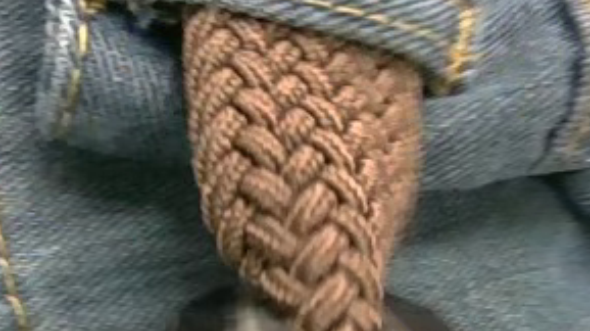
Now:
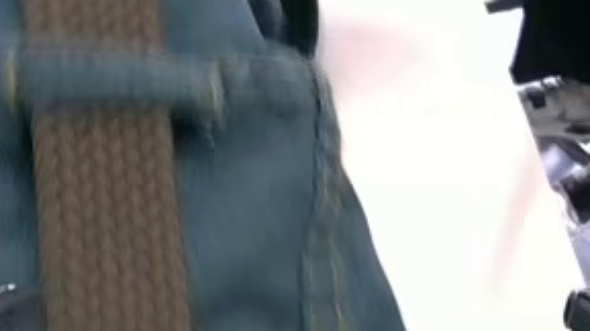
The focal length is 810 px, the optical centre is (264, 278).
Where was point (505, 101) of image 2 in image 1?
out of view
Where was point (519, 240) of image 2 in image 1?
out of view
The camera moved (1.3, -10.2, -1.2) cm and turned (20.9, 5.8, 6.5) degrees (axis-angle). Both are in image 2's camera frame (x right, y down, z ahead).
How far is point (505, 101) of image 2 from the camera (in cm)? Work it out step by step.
Same point in image 1: out of view, so can't triangulate
Depth ≈ 40.7 cm
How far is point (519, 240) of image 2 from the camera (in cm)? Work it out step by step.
Same point in image 1: out of view, so can't triangulate
Depth ≈ 34.7 cm
